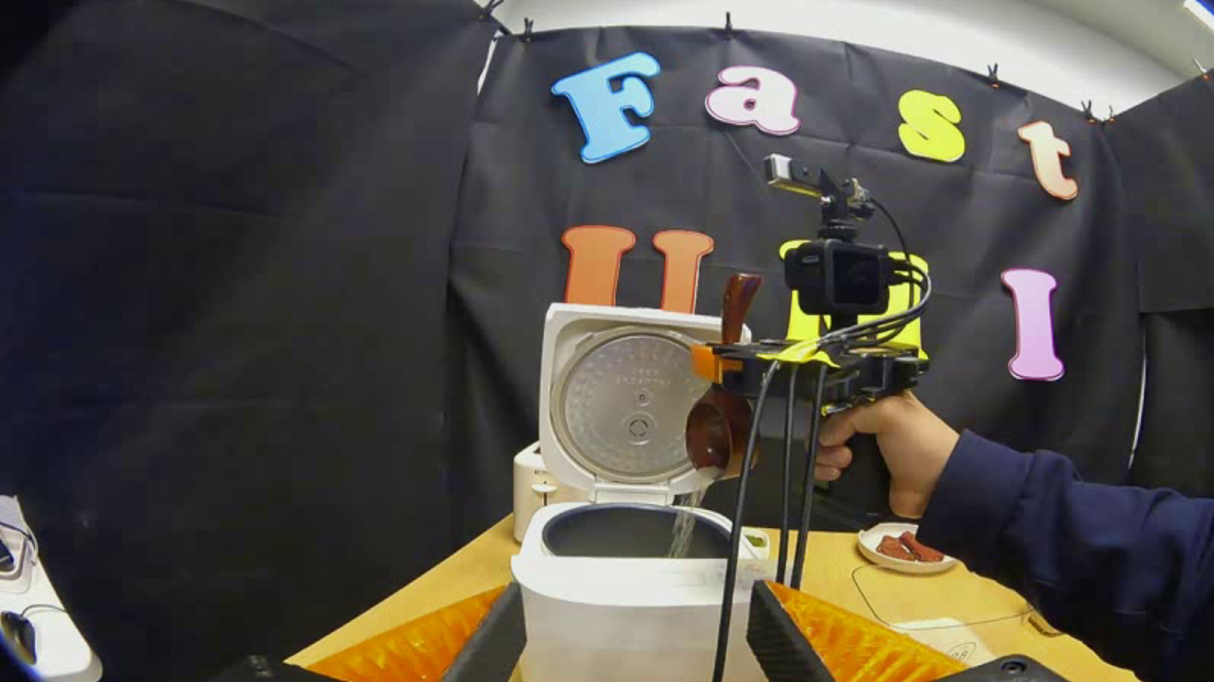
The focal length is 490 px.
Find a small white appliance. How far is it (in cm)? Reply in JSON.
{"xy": [620, 602], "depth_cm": 26.8}
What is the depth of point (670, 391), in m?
0.523
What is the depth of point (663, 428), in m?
0.534
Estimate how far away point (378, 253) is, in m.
0.731
